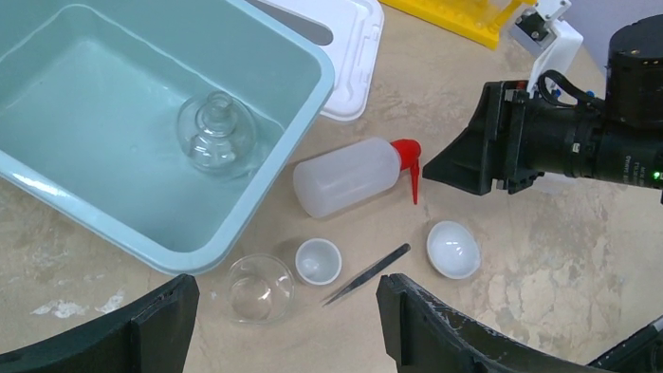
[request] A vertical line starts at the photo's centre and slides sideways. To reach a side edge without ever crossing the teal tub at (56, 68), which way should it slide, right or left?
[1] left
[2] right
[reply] 2
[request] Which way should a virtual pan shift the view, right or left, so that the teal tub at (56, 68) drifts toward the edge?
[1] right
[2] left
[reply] 1
